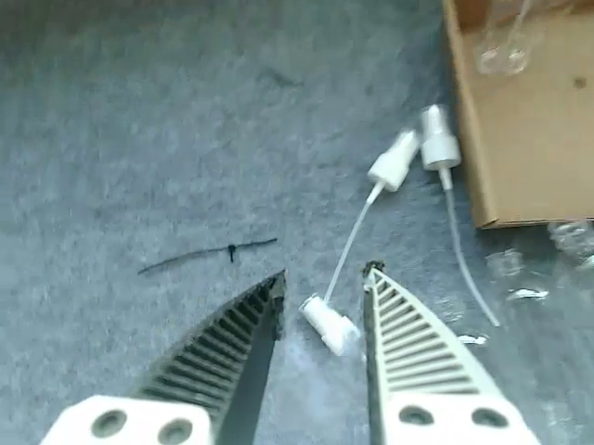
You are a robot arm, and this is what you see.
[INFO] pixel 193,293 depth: 31.1 cm
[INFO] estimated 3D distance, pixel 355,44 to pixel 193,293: 22.1 cm
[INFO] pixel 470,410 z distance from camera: 7.0 cm
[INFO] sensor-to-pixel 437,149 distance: 27.1 cm
